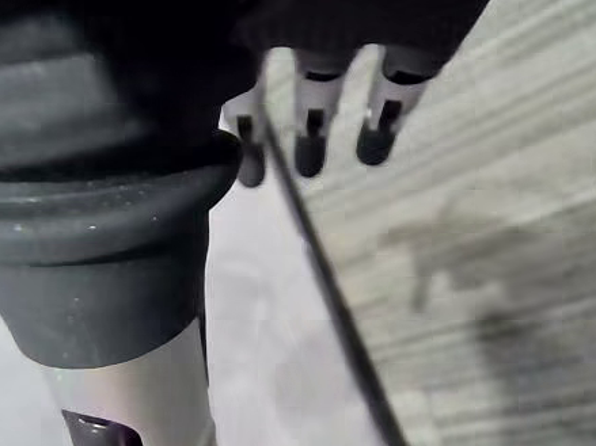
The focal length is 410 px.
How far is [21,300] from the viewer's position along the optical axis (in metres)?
0.062

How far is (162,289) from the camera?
0.066 metres

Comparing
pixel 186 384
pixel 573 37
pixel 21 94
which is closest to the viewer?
pixel 21 94

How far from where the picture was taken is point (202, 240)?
2.76 inches

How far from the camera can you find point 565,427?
1.654 ft

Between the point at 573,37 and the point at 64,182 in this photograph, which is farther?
the point at 573,37

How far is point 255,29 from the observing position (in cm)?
6.0

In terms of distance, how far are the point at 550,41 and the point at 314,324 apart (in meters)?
0.451

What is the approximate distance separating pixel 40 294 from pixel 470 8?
93 millimetres

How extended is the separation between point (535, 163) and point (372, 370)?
36.5 cm

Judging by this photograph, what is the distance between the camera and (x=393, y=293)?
1.950 ft

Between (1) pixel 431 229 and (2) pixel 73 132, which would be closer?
(2) pixel 73 132

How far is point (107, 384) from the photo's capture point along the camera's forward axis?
70mm

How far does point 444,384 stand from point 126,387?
58.6 cm

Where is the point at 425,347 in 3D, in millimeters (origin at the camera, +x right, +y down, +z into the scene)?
(181, 177, 579)

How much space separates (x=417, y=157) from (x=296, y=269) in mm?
227

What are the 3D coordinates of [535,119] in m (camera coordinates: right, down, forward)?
(0.282, -0.122, 0.491)

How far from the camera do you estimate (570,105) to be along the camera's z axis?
47.3cm

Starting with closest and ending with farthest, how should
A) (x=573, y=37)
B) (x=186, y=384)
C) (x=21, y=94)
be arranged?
(x=21, y=94) < (x=186, y=384) < (x=573, y=37)

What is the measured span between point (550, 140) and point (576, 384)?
0.970 feet

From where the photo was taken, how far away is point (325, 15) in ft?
0.229

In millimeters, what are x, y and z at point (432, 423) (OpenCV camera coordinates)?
(192, 288, 584)

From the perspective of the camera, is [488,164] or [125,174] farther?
[488,164]
